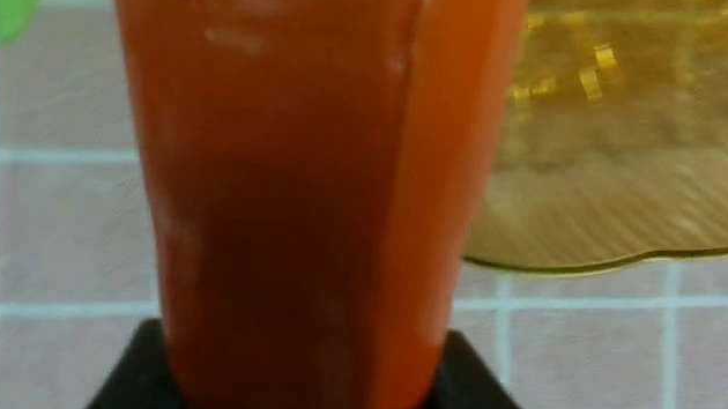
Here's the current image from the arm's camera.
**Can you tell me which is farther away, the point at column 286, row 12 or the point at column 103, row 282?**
point at column 103, row 282

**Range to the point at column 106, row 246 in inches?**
10

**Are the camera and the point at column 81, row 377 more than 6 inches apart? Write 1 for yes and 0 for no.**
1

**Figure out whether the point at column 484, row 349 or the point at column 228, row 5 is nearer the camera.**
point at column 228, row 5

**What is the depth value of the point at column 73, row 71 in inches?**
10

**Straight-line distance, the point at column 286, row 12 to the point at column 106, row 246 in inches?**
8

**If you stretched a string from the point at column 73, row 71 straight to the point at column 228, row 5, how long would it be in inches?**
8

